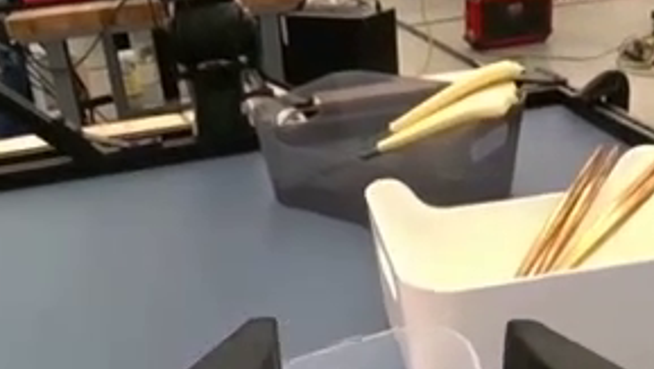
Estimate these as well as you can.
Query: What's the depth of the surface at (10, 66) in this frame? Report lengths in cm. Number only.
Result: 219.1
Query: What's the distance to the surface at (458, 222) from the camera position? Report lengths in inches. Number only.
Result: 18.1
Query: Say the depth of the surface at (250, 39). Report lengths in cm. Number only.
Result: 74.1
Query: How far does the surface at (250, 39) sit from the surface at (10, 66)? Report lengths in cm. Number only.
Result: 169.5
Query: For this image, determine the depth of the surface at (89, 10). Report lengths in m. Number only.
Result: 1.970
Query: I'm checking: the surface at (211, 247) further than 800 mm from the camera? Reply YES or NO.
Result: NO
